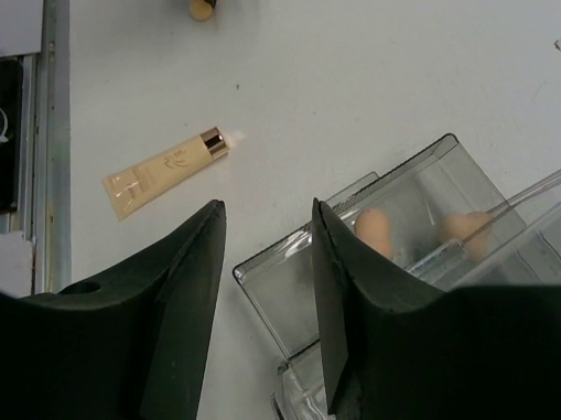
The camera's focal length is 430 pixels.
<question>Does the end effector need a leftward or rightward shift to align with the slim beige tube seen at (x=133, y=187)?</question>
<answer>Left, I think.</answer>
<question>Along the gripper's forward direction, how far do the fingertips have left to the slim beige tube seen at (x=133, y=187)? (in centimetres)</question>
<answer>19.8 cm or so.</answer>
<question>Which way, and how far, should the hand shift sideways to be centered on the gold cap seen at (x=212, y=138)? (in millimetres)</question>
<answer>79 mm to the left, more or less.</answer>
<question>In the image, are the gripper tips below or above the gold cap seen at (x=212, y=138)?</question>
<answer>The gripper tips appear below the gold cap seen at (x=212, y=138) in the image.</answer>
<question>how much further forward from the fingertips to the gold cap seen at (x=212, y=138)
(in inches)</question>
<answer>About 9.6 in along the axis.</answer>
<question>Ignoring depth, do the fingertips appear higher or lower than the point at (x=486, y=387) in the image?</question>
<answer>In the image, the fingertips appear higher than the point at (x=486, y=387).</answer>
